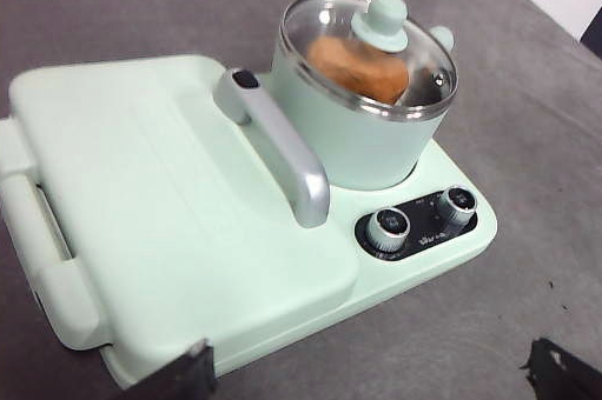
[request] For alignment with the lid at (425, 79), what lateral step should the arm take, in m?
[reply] The side-to-side move that centers the gripper on the lid at (425, 79) is 0.045 m right.
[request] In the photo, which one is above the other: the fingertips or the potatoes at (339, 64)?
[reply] In the photo, the potatoes at (339, 64) is above the fingertips.
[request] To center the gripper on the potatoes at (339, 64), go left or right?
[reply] To line up with the potatoes at (339, 64), the gripper must shift left.
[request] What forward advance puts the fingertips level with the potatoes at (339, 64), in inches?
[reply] In the gripper's forward direction, the gap from the tips to the potatoes at (339, 64) measures 14.1 in.
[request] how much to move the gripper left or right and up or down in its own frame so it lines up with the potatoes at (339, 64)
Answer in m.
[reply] To center the potatoes at (339, 64) on the tool axis, the gripper moves 0.028 m left and 0.045 m up.
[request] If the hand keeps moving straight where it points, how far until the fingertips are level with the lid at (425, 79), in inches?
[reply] To be level with the lid at (425, 79), the gripper must still advance 14.9 in.
